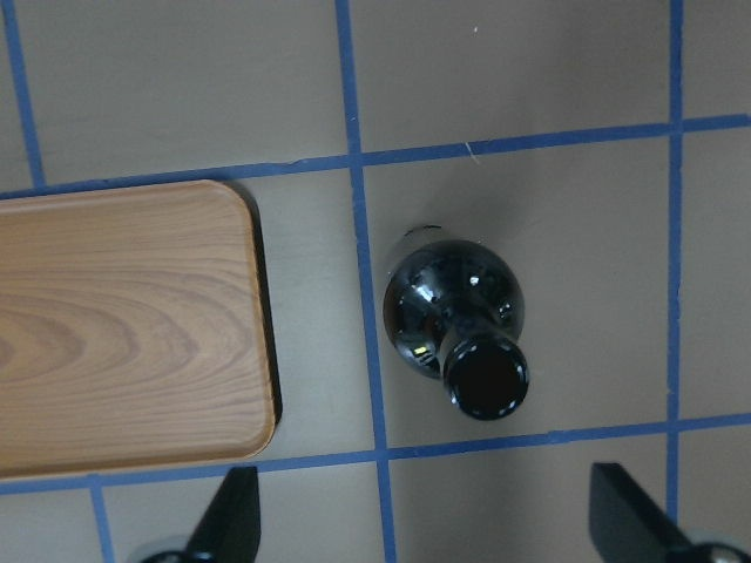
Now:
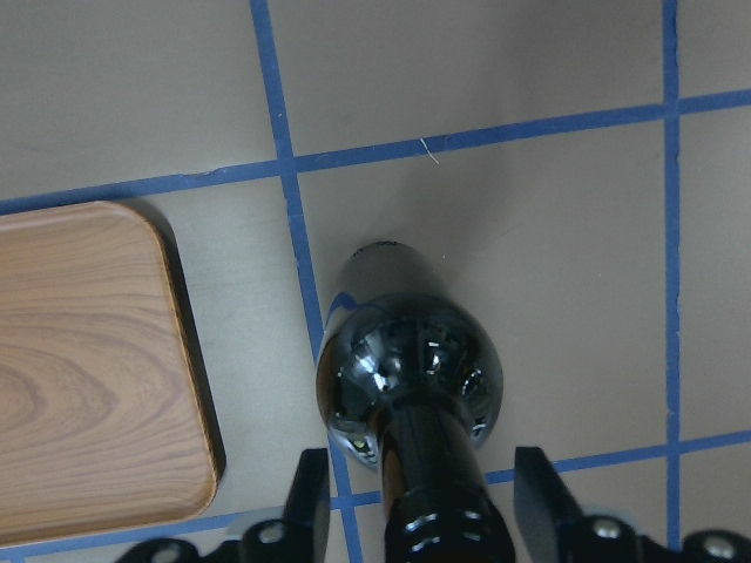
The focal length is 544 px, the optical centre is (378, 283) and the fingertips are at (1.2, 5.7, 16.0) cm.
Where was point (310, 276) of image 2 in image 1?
[367, 252]
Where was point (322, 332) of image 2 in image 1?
[373, 301]
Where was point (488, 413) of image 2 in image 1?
[513, 333]
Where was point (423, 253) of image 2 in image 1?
[462, 236]
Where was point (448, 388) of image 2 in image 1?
[486, 300]
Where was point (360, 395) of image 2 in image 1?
[416, 312]
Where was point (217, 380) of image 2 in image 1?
[282, 337]
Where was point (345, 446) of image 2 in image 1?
[407, 355]
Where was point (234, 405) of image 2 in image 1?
[294, 359]
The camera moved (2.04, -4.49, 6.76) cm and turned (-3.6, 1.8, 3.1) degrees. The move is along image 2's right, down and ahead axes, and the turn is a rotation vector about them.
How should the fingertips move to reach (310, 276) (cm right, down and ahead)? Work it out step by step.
Same point in image 1: (367, 252)
Lens distortion: small
Corrected for the turn = (367, 252) rotated by (3.6, -1.8, -3.1) degrees = (347, 219)
Disparity in y = 219 - 276 = -57 px
Pixels from centre = 219 - 283 = -64 px
Depth = (focal length × move down - pixels from centre × move ahead) / disparity = (544 × (-4.49) - (-64) × 6.76) / (-57) = (-2442.56 - (-432.64)) / (-57) = -2009.92 / (-57) = 35.3 cm
Right of the camera = (x - centre x) × depth / focal length = (310 - 378) × 35.3 / 544 = -4.4 cm
Down from the camera = (y - centre y) × depth / focal length = (276 - 283) × 35.3 / 544 = -0.5 cm
From the fingertips = (right, down, depth) - fingertips = (-4.4, -0.5, 35.3) - (1.2, 5.7, 16.0) = (-5.6, -6.2, 19.3) cm
Between the fingers? no
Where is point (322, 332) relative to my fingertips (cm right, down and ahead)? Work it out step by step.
Same point in image 1: (373, 301)
Lens distortion: small
Corrected for the turn = (373, 301) rotated by (3.6, -1.8, -3.1) degrees = (356, 268)
Disparity in y = 268 - 332 = -64 px
Pixels from centre = 268 - 283 = -15 px
Depth = (focal length × move down - pixels from centre × move ahead) / disparity = (544 × (-4.49) - (-15) × 6.76) / (-64) = (-2442.56 - (-101.4)) / (-64) = -2341.16 / (-64) = 36.6 cm
Right of the camera = (x - centre x) × depth / focal length = (322 - 378) × 36.6 / 544 = -3.8 cm
Down from the camera = (y - centre y) × depth / focal length = (332 - 283) × 36.6 / 544 = 3.3 cm
From the fingertips = (right, down, depth) - fingertips = (-3.8, 3.3, 36.6) - (1.2, 5.7, 16.0) = (-5.0, -2.4, 20.6) cm
Between the fingers? no
